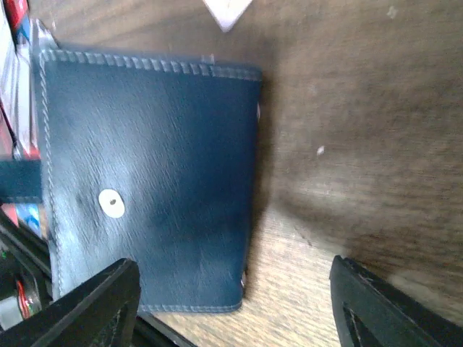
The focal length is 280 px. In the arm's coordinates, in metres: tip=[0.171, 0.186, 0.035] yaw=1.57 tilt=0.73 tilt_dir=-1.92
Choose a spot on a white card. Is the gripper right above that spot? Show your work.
White card: pixel (226, 11)
Going straight down, the gripper lands at: (275, 248)
Offset right in the picture ≈ -0.023 m
Offset up in the picture ≈ 0.092 m
Picture right, in the arm's axes = (cos(yaw), sin(yaw)) = (cos(1.57), sin(1.57)) = (0.001, 1.000)
Picture up, in the arm's axes = (-sin(yaw), cos(yaw)) = (-1.000, 0.001)
Move = offset right × picture right + offset up × picture up = -0.023 × (0.001, 1.000) + 0.092 × (-1.000, 0.001) = (-0.092, -0.023) m
Goal = tip + move = (0.171, 0.186) + (-0.092, -0.023) = (0.079, 0.163) m
Distance to move = √((-0.092)² + (-0.023)²) = 0.095 m
Lined up (within 0.02 m)? 0.095 ≥ 0.02, so no
